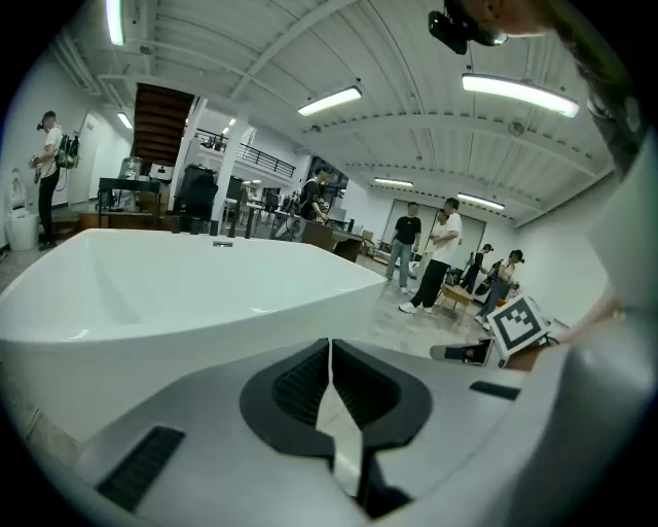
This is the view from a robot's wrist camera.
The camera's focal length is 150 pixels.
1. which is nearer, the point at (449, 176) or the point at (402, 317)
the point at (402, 317)
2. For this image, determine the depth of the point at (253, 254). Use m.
0.68 m
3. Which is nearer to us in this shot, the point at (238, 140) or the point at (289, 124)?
the point at (238, 140)
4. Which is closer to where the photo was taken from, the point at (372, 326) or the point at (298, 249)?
the point at (298, 249)
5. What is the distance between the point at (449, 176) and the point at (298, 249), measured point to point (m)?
4.32 m
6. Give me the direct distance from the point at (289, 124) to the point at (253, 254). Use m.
3.99 m
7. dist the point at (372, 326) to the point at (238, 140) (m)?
3.93 m
